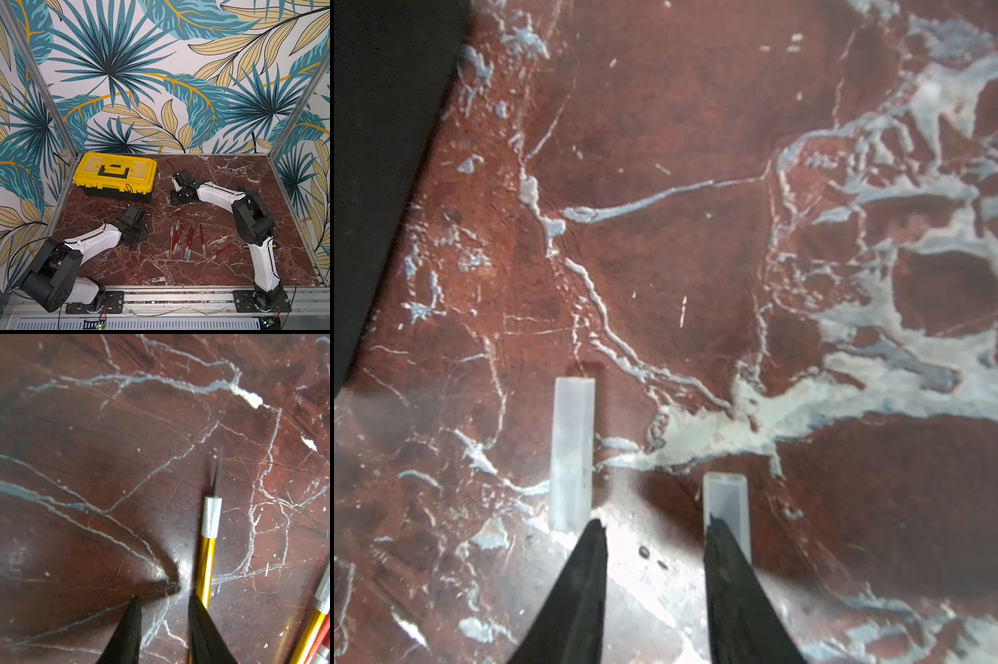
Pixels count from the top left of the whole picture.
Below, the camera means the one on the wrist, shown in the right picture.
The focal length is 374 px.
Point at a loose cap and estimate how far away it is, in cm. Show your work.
Position in the image: (572, 454)
Edges: (550, 454), (592, 456)
Apparent size = √((592 - 550)² + (456 - 454)²) = 42 px
True size ≈ 1.2 cm
Distance = focal length × true size / apparent size = 374 × 1.2 / 42 = 10.7 cm
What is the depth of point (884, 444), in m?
0.096
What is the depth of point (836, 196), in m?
0.098
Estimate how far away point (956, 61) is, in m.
0.091
